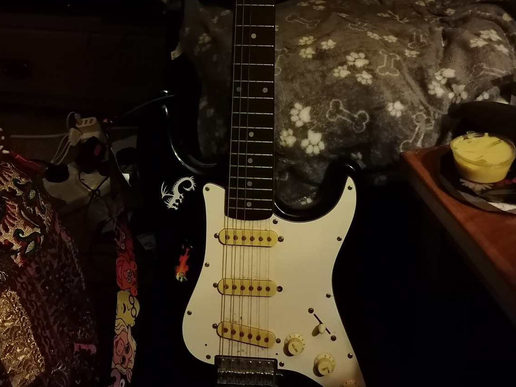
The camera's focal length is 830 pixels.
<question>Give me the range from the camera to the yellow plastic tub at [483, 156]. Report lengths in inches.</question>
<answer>About 34.1 in.</answer>
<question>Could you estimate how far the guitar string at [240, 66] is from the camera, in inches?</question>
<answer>About 39.5 in.</answer>
